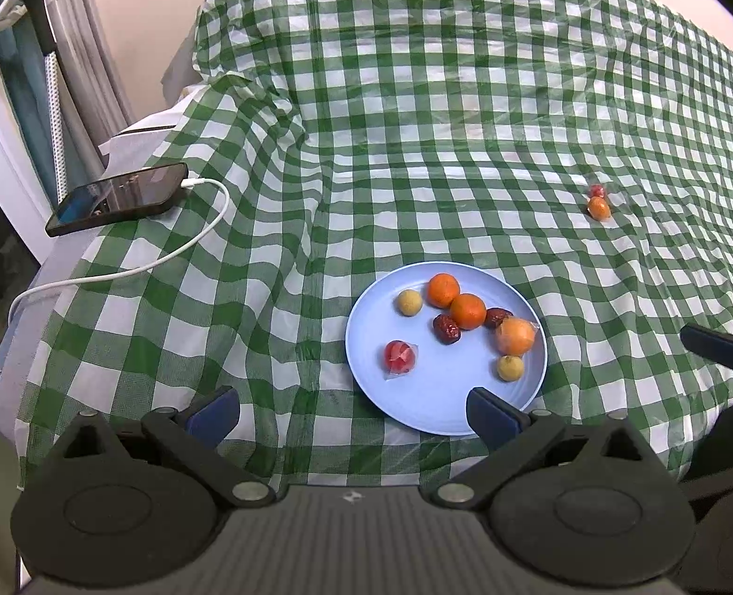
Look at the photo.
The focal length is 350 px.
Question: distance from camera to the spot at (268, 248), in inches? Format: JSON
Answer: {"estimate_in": 13.7}

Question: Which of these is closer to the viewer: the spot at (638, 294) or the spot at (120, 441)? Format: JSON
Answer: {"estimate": "spot at (120, 441)"}

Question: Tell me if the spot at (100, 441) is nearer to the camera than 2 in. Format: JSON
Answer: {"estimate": false}

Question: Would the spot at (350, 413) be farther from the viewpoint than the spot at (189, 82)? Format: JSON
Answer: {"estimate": false}

